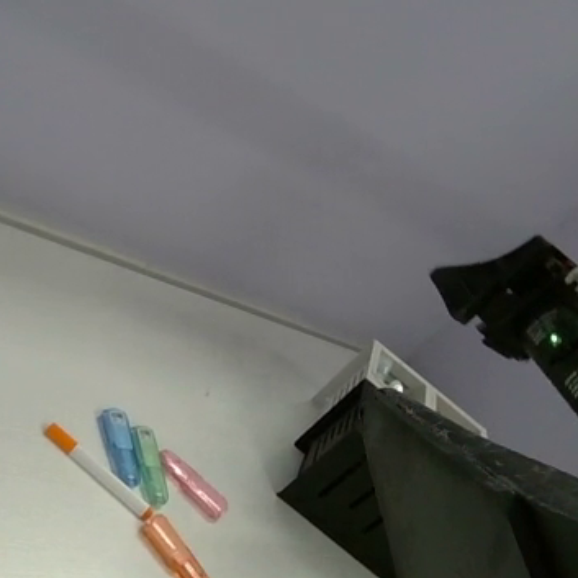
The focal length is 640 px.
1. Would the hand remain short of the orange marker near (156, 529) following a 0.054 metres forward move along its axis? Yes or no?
Yes.
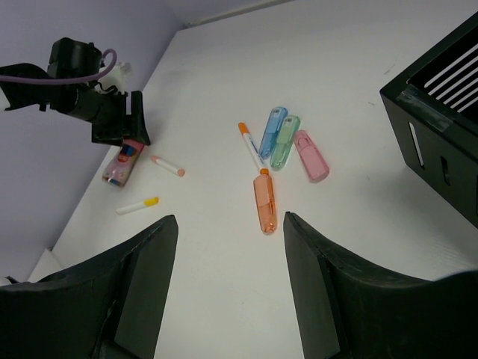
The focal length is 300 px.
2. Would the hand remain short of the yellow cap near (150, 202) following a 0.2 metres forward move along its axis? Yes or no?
Yes.
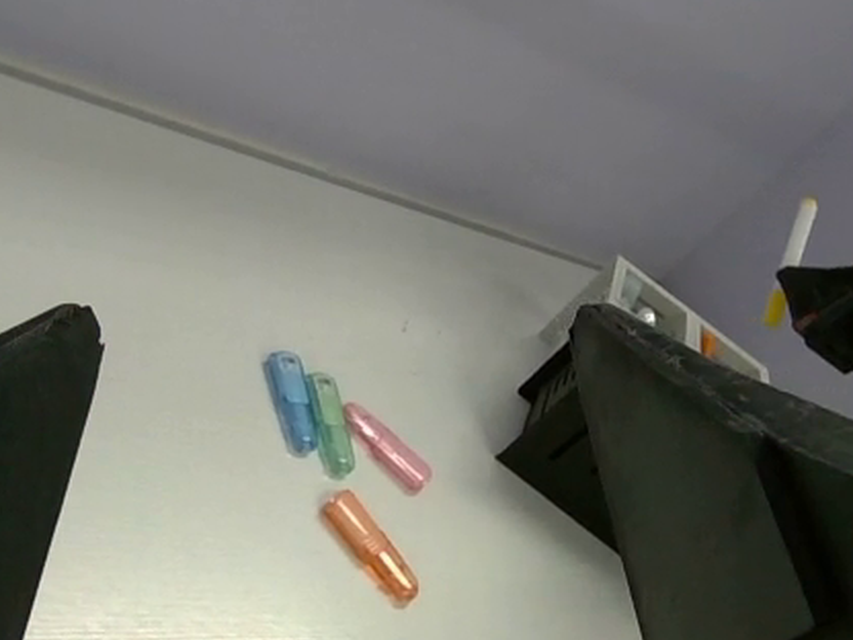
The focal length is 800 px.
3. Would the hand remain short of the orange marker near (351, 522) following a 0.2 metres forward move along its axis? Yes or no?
No.
